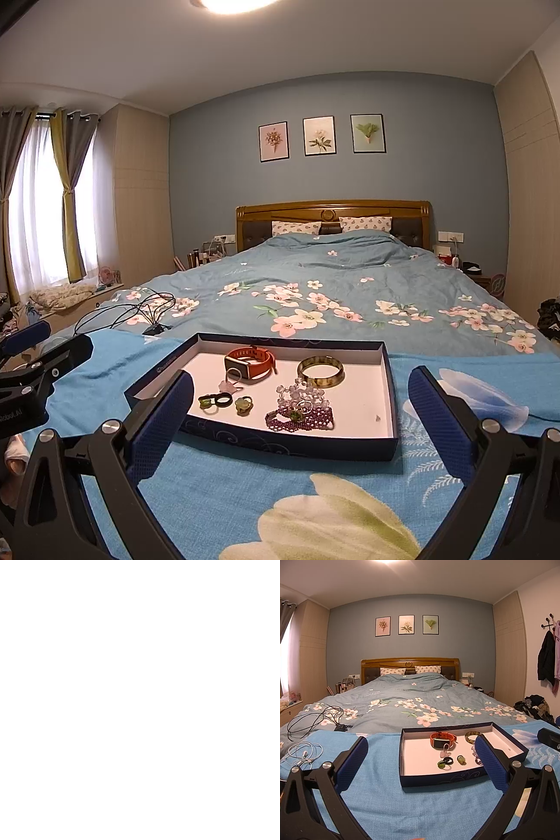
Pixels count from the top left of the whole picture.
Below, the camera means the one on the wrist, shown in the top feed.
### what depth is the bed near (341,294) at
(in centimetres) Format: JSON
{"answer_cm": 97.2}

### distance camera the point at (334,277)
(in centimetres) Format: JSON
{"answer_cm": 116.7}

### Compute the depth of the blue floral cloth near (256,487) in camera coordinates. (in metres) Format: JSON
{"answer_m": 0.170}

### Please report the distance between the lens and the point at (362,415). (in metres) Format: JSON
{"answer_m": 0.248}

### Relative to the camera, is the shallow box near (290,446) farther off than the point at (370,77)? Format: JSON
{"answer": false}

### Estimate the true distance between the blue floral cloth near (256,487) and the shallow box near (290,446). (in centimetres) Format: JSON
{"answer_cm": 5.0}

